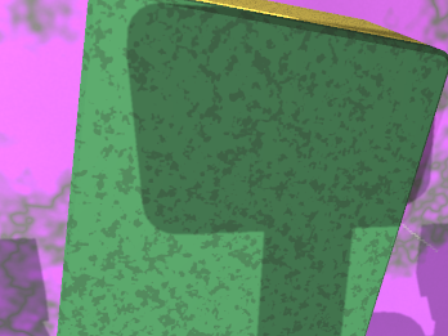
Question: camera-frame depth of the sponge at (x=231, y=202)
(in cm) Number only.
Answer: 11.1

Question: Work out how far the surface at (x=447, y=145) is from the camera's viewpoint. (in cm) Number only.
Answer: 16.1

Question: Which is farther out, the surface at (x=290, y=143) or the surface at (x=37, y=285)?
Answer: surface at (x=37, y=285)

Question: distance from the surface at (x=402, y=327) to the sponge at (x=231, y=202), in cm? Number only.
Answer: 9.9

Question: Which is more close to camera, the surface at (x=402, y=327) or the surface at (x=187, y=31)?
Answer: surface at (x=187, y=31)

